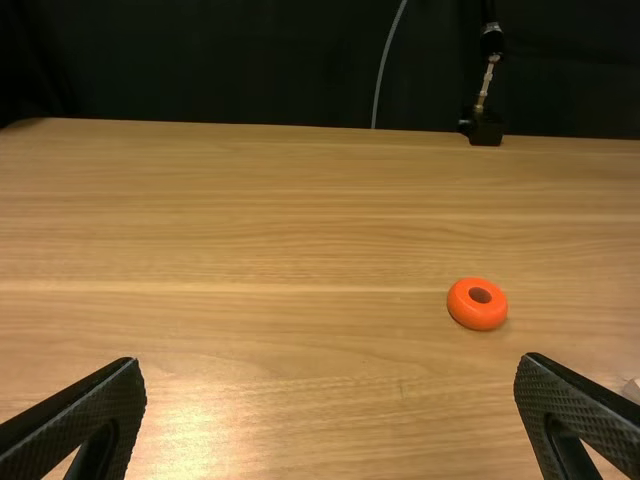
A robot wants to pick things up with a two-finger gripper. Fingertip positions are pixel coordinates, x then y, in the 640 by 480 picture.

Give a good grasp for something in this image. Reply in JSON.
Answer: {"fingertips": [[433, 293], [517, 328]]}

